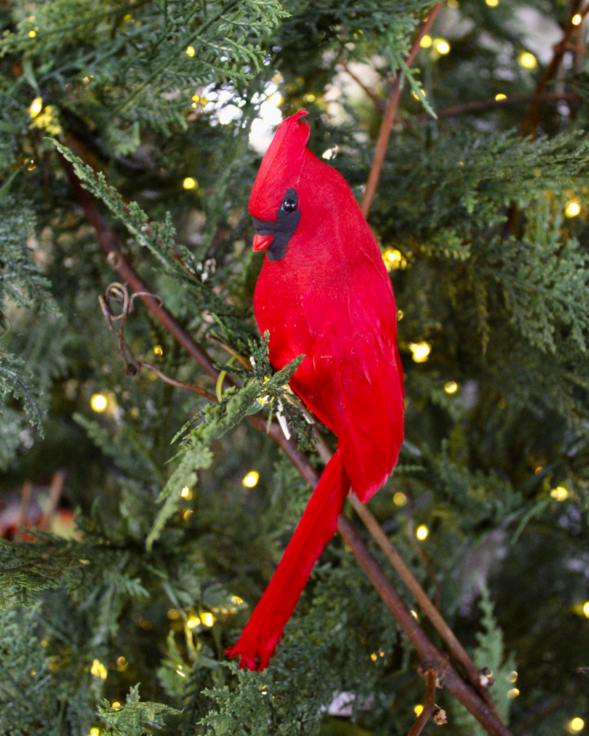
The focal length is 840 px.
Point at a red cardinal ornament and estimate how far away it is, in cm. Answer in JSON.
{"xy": [334, 344], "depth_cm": 26.9}
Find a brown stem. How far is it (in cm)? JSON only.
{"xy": [422, 598], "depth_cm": 30.8}
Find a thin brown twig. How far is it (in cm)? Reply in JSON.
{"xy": [495, 104], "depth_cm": 40.8}
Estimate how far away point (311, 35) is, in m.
0.335
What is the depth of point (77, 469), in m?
0.548
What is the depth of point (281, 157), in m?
0.264
